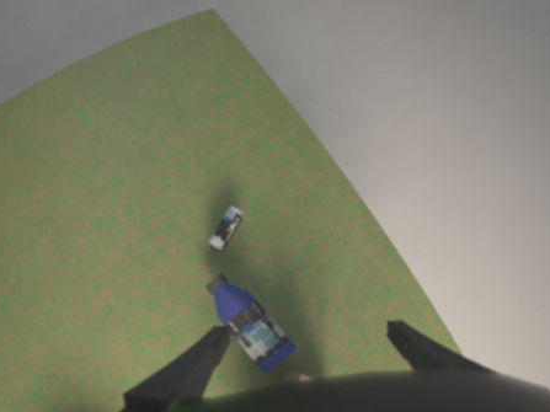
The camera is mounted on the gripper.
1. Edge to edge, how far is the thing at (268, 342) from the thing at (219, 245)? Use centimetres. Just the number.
3.4
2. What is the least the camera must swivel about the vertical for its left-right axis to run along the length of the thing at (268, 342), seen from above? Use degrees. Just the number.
50
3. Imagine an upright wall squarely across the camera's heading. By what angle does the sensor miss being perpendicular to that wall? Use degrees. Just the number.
23
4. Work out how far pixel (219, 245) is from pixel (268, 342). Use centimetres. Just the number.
14.4
